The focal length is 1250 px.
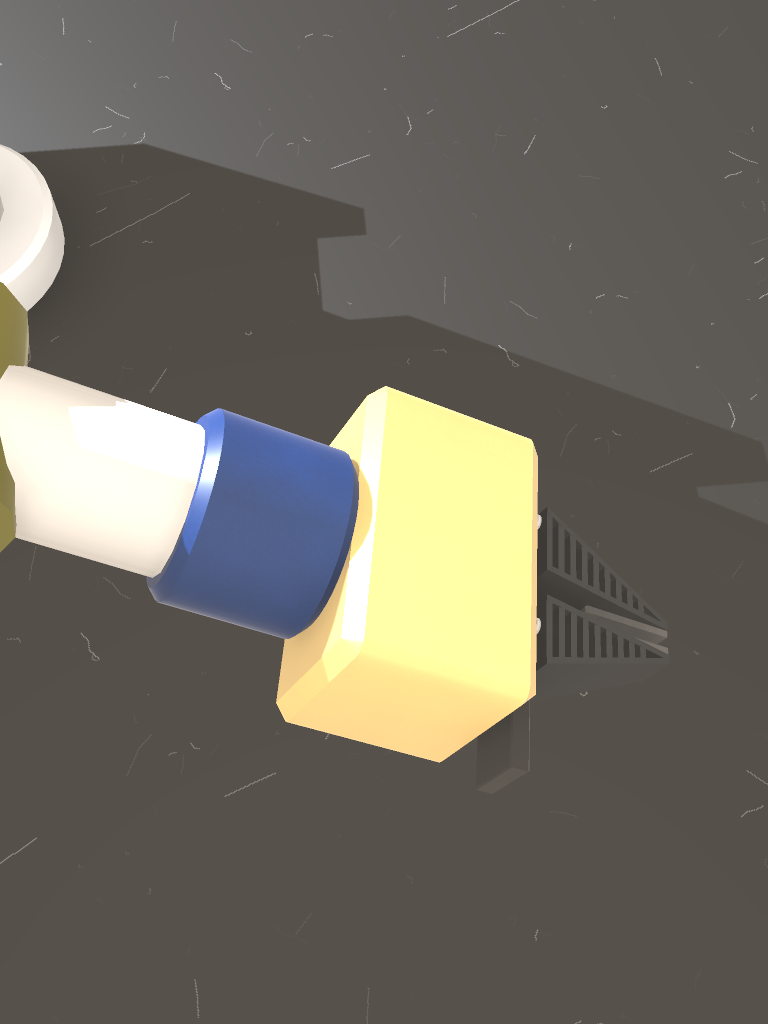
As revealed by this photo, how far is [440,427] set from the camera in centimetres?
35.2

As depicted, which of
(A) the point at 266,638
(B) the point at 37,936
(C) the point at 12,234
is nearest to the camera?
(B) the point at 37,936

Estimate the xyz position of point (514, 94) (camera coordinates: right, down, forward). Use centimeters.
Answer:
(7.9, -25.2, 75.7)

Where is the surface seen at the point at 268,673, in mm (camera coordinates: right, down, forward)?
(-54, 75, 584)

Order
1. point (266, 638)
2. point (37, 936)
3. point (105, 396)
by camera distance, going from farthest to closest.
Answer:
point (266, 638) → point (37, 936) → point (105, 396)

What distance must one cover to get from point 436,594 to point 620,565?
30.3 cm

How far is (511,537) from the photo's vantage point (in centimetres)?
34.4

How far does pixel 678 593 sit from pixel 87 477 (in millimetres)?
367

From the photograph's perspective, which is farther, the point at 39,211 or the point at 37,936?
the point at 39,211

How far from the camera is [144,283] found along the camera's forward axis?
0.692 m

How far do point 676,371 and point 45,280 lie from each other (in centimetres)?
34.3

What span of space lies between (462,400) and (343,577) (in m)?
0.344

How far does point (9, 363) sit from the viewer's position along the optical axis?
0.311 metres

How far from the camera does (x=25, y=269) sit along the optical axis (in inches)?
25.95

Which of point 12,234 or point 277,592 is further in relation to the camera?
point 12,234

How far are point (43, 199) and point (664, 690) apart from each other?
1.356ft

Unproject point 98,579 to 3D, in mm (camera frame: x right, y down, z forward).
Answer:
(-138, 33, 607)

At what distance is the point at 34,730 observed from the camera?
1.876ft

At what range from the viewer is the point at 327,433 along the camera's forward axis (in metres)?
0.645

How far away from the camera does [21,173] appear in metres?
0.685

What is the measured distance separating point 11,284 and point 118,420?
37.9 centimetres

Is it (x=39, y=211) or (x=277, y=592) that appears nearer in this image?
(x=277, y=592)

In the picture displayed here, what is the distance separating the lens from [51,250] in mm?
678
